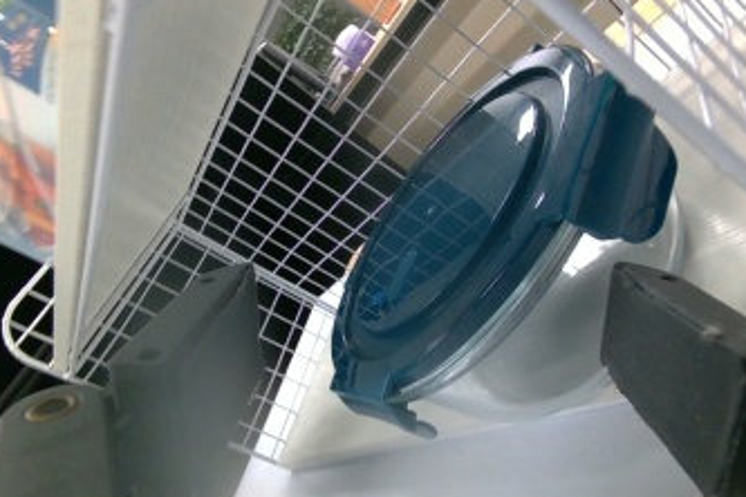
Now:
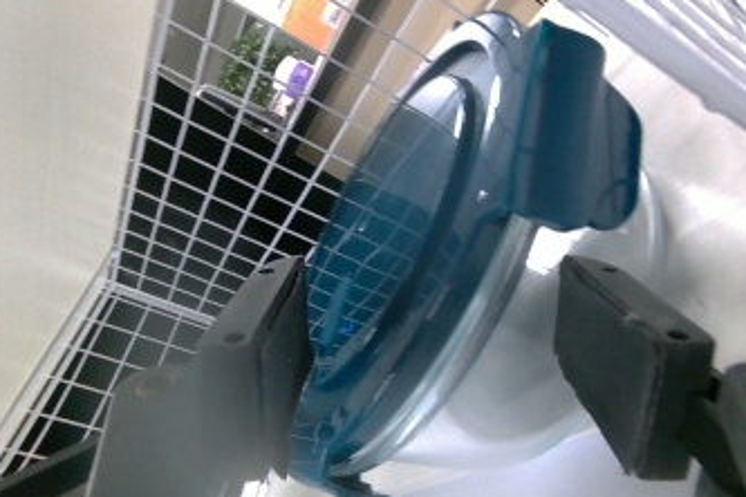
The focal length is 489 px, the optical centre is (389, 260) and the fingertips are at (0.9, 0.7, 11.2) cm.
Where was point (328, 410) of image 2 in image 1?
[386, 353]
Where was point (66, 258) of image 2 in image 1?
[149, 197]
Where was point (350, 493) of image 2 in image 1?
[402, 414]
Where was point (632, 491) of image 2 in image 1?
[627, 453]
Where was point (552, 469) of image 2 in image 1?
[554, 432]
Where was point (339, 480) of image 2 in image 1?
[390, 405]
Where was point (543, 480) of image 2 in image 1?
[546, 441]
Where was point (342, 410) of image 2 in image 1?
[399, 355]
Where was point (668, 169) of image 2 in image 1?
[699, 198]
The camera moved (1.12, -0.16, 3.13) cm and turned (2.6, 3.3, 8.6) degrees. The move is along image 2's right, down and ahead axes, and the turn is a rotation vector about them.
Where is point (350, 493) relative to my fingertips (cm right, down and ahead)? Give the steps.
Same point in image 1: (402, 414)
Lens distortion: small
With the camera's turn undone = (402, 414) rotated by (-2.6, -3.3, -8.6) degrees = (399, 437)
Disparity in y = 437 - 493 = -56 px
Pixels from centre = 437 - 260 = 177 px
Depth = (focal length × move down - pixels from centre × move ahead) / disparity = (489 × (-0.16) - 177 × 3.13) / (-56) = (-78.24 - 554.01) / (-56) = -632.25 / (-56) = 11.3 cm
Right of the camera = (x - centre x) × depth / focal length = (350 - 389) × 11.3 / 489 = -0.9 cm
Down from the camera = (y - centre y) × depth / focal length = (493 - 260) × 11.3 / 489 = 5.4 cm
Offset = (right, down, depth) - fingertips = (-0.9, 5.4, 11.3) - (0.9, 0.7, 11.2) = (-1.8, 4.7, 0.1) cm
Between the fingers? no
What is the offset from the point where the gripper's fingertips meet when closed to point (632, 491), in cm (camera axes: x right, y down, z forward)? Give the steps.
Same point in image 1: (627, 453)
Lens distortion: small
With the camera's turn undone = (627, 453) rotated by (-2.6, -3.3, -8.6) degrees = (624, 438)
Disparity in y = 438 - 491 = -53 px
Pixels from centre = 438 - 260 = 178 px
Depth = (focal length × move down - pixels from centre × move ahead) / disparity = (489 × (-0.16) - 178 × 3.13) / (-53) = (-78.24 - 557.14) / (-53) = -635.38 / (-53) = 12.0 cm
Right of the camera = (x - centre x) × depth / focal length = (632 - 389) × 12.0 / 489 = 6.0 cm
Down from the camera = (y - centre y) × depth / focal length = (491 - 260) × 12.0 / 489 = 5.7 cm
Offset = (right, down, depth) - fingertips = (6.0, 5.7, 12.0) - (0.9, 0.7, 11.2) = (5.1, 5.0, 0.8) cm
Between the fingers? no
